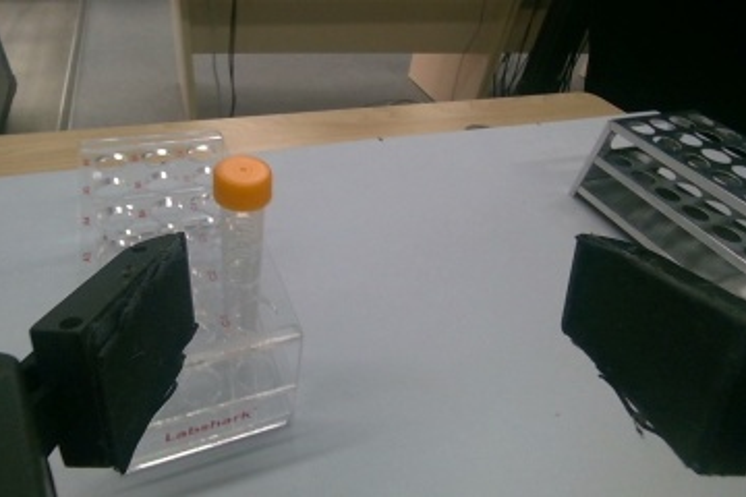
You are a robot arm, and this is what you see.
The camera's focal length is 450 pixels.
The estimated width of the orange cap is 1.9 cm.
